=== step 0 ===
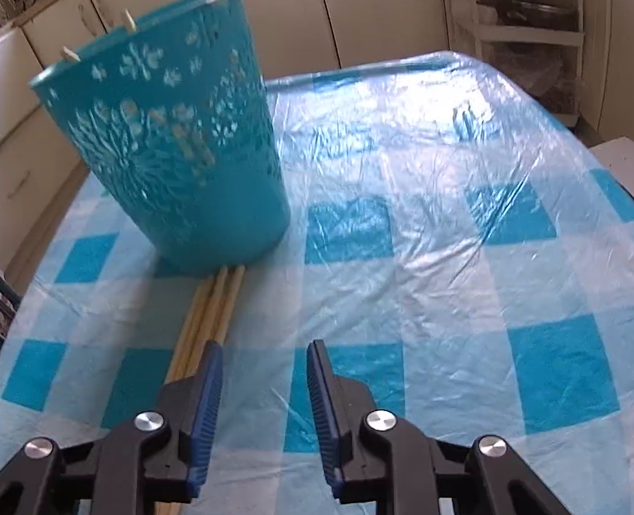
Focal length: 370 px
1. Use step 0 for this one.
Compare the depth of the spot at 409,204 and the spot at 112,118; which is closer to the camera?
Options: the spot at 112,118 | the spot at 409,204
the spot at 112,118
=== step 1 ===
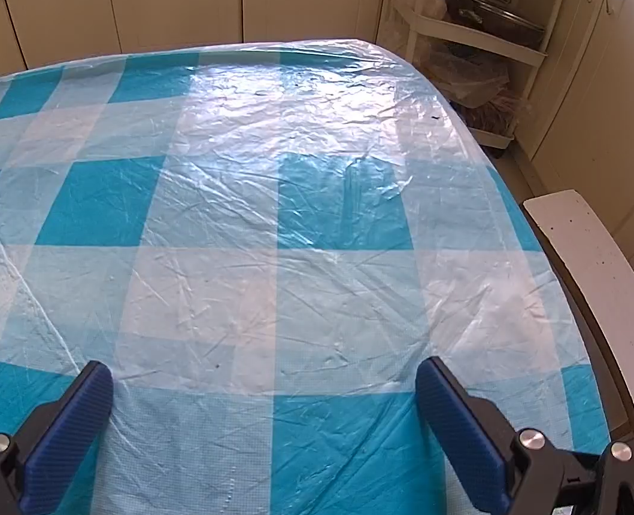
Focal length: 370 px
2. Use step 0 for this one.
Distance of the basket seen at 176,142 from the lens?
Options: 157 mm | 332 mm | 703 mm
157 mm
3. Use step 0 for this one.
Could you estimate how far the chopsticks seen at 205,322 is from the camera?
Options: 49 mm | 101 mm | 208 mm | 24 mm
208 mm
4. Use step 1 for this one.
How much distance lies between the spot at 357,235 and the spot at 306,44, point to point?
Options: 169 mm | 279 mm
169 mm
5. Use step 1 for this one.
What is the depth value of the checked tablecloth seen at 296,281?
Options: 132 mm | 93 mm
132 mm
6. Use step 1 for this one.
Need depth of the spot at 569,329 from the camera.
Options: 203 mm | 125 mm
125 mm
